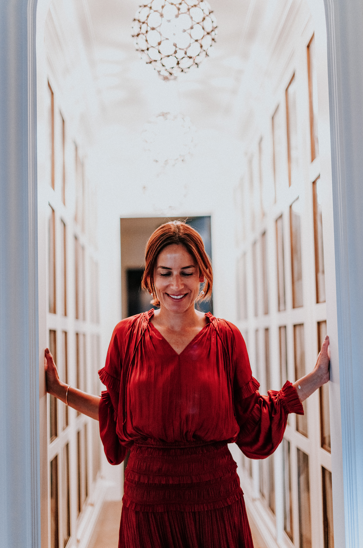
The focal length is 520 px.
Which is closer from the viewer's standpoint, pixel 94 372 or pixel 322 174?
pixel 322 174

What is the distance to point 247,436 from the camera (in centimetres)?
174

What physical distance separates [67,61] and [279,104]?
109cm

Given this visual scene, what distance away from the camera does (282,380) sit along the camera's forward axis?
2.71m

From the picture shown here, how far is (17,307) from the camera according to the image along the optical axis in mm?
1295

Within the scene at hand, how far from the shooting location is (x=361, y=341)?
1327 millimetres

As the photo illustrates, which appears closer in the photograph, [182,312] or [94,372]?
[182,312]

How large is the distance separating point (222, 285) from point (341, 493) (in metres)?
3.17

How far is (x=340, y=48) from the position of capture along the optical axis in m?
1.36

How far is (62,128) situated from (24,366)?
69.3 inches

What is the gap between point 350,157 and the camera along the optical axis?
1.35m

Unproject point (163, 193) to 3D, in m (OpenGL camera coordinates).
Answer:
(-0.12, 0.53, -3.44)

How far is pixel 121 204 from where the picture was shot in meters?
4.44

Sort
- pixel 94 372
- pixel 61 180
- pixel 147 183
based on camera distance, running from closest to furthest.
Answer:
pixel 61 180
pixel 147 183
pixel 94 372

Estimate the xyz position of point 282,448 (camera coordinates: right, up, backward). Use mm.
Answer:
(515, -891, -2670)

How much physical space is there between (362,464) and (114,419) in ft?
2.65

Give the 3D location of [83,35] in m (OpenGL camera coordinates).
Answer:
(-0.49, 1.19, -2.62)

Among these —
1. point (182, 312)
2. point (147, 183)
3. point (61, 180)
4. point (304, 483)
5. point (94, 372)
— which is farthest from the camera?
point (94, 372)

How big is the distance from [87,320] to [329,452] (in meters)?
2.22

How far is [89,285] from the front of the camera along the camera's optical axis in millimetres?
3809

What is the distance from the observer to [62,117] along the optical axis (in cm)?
273

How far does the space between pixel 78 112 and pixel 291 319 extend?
6.08 ft

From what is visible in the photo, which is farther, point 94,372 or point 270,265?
point 94,372
